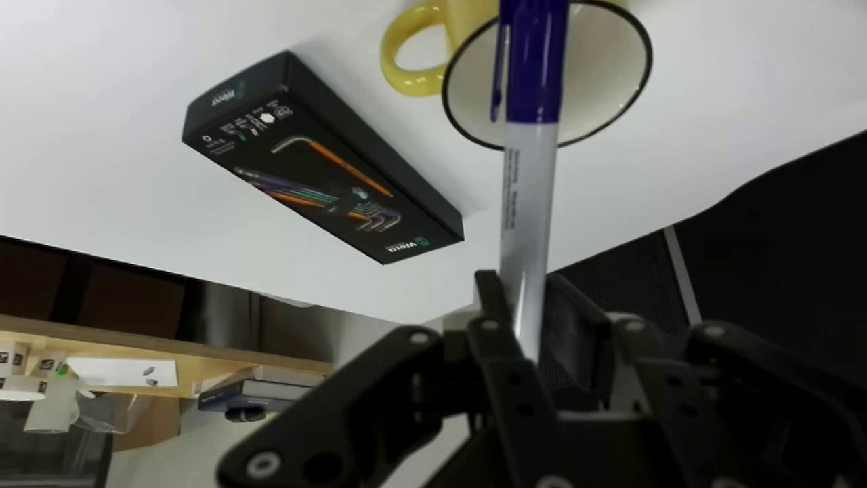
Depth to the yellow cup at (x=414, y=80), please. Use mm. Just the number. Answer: 248
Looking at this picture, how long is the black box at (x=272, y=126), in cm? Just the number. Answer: 25.2
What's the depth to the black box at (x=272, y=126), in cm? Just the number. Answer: 32.8
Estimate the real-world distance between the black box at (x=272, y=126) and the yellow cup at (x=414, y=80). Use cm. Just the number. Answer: 12.5
